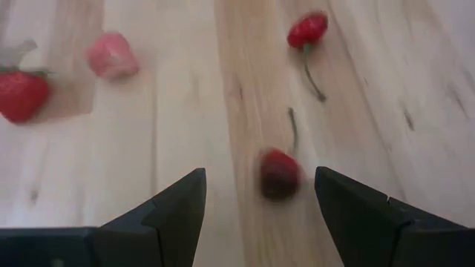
Q: Find the left/right offset of the stem at pixel (307, 47) relative to the tips of the gripper.
A: Taken left-right from the claw, the stem at pixel (307, 47) is located 1.2 in right.
Q: Determine the axial distance between the fingertips and the strawberry at pixel (24, 85).
A: The strawberry at pixel (24, 85) lies ahead of the gripper tips, along the gripper axis, by 2.1 in.
Q: gripper pushed 1 in where it points... still short of the stem at pixel (307, 47)? Return a boolean.
A: true
Q: From the wrist camera, does the strawberry at pixel (24, 85) show up left or right of the gripper?
A: To line up with the strawberry at pixel (24, 85), the gripper must shift left.
Q: How far should the fingers shift up or down, in the wrist frame, to be in line with the strawberry at pixel (24, 85)?
A: Looking through the wrist camera, the vertical separation between the gripper's forward line and the strawberry at pixel (24, 85) is 1.3 in up.
